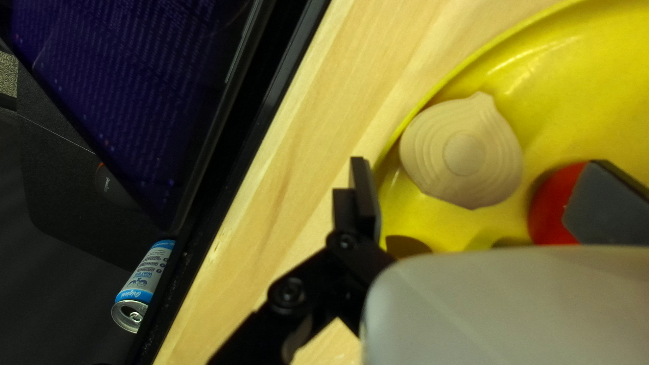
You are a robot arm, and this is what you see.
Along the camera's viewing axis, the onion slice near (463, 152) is 169 mm out.
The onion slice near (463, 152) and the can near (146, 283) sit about 418 mm from each other.
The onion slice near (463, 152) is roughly 50 mm across.
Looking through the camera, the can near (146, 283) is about 442 mm away.
